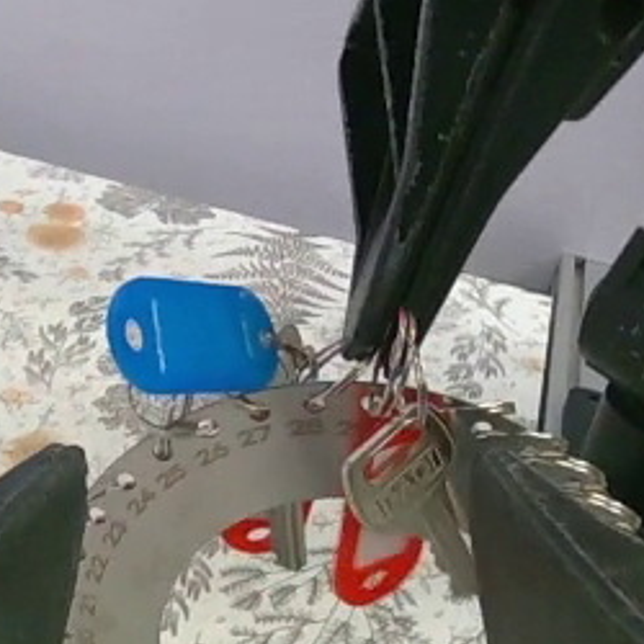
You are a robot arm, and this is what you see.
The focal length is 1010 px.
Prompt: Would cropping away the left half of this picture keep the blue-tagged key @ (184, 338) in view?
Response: no

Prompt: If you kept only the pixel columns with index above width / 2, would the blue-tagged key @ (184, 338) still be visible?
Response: no

